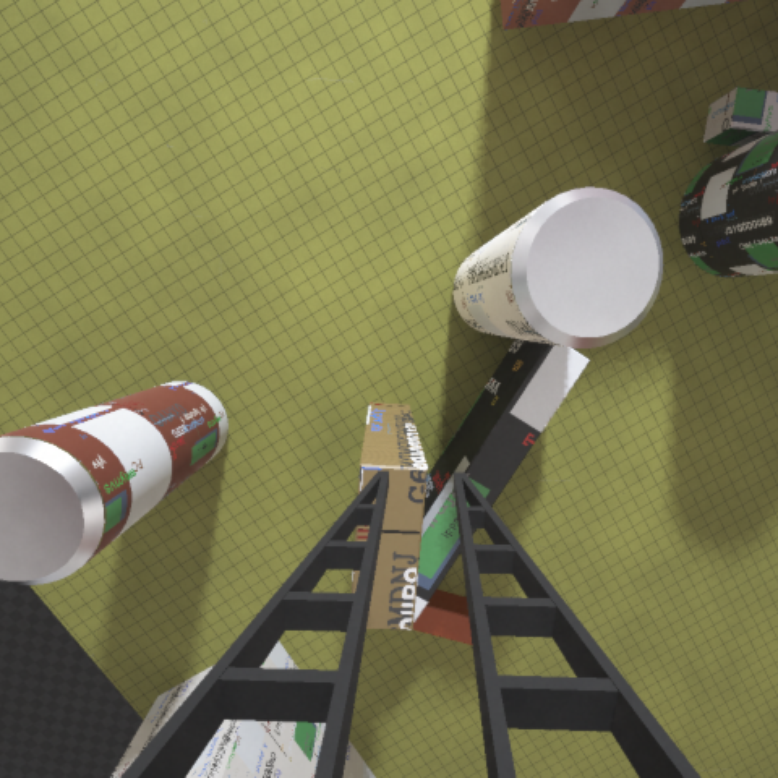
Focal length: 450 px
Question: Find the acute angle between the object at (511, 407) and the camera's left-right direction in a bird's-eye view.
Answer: About 58 degrees

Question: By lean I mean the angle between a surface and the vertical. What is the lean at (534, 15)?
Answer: About 0 degrees

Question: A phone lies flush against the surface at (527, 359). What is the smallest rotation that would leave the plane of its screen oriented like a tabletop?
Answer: About 90 degrees

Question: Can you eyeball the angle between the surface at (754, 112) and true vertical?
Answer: About 90 degrees

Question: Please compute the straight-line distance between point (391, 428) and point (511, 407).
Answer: About 6.3 cm

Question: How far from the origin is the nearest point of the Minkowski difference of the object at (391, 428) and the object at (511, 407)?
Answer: About 0.5 cm

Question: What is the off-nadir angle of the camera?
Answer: About 9 degrees

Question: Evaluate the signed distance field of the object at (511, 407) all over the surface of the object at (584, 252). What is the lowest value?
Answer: About 0.4 cm

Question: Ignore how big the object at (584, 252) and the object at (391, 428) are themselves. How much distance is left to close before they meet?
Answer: About 6.2 cm

